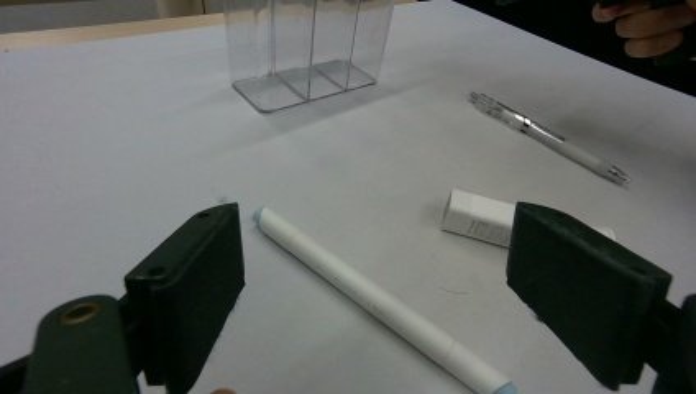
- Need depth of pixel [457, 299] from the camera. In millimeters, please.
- About 181 mm from the camera.
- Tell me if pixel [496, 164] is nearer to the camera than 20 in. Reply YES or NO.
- YES
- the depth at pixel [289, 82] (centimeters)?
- I'd say 27.7 cm.
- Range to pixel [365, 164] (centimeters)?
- The depth is 25.1 cm.
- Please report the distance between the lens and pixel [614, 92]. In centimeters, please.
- I'd estimate 40.7 cm.
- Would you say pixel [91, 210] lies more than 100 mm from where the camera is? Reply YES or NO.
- YES
